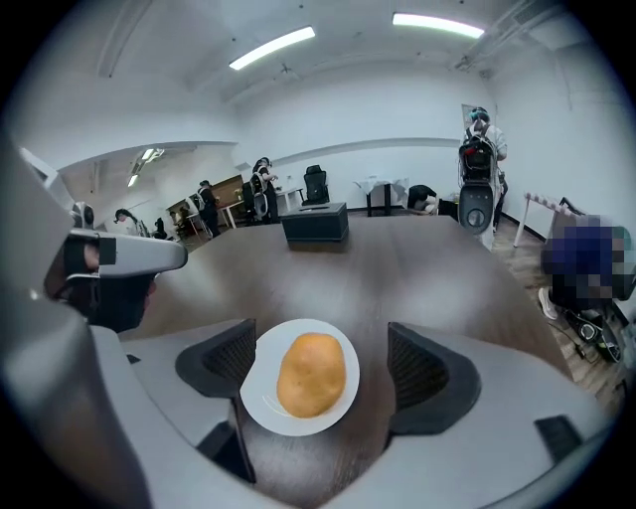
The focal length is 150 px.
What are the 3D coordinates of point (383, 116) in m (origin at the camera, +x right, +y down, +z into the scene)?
(1.197, -2.486, 2.198)

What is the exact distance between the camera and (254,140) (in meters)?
2.99

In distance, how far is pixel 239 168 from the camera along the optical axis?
10.951 feet

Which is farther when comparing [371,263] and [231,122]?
[231,122]

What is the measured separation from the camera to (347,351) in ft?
0.53

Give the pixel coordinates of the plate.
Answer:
(258, 404)

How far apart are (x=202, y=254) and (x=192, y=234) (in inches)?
240.27

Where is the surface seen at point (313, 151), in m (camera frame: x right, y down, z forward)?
(-0.140, -2.070, 2.925)

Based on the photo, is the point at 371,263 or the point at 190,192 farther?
the point at 190,192

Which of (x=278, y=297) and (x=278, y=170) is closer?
(x=278, y=297)

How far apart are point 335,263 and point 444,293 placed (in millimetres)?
238

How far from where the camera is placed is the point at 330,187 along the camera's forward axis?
3.22 m

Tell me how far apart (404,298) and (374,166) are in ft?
10.60

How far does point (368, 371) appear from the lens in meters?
0.15

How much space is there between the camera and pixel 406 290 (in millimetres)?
245

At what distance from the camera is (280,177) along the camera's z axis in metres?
3.36

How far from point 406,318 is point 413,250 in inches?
8.28

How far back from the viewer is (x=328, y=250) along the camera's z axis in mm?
427
